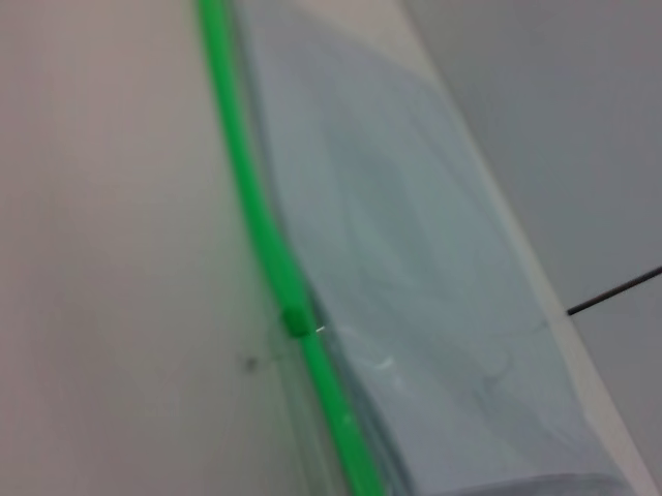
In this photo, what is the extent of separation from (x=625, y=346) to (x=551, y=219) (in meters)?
0.101

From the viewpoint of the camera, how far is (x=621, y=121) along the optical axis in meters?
0.428

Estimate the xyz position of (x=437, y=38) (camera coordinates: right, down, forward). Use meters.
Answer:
(0.083, -0.176, 0.526)

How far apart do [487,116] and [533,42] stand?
6.1 cm

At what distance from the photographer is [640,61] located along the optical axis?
1.377 ft

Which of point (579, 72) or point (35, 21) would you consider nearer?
point (35, 21)

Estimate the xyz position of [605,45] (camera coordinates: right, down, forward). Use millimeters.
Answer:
(184, -140, 436)

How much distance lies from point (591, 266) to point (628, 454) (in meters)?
0.130

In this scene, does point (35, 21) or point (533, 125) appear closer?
point (35, 21)

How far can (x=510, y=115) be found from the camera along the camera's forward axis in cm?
48.2

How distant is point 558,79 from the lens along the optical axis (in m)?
0.458

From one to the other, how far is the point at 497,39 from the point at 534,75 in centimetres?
4.6

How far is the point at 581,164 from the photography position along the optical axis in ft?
1.460

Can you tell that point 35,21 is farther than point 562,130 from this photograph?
No

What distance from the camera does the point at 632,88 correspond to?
16.66 inches

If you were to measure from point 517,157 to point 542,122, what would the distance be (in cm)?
3.1

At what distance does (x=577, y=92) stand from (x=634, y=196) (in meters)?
0.085

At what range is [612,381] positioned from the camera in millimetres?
446

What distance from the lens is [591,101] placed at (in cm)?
44.1

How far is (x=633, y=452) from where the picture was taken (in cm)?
43.6

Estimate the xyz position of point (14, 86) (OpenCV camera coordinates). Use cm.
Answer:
(-11.5, -5.8, 22.6)
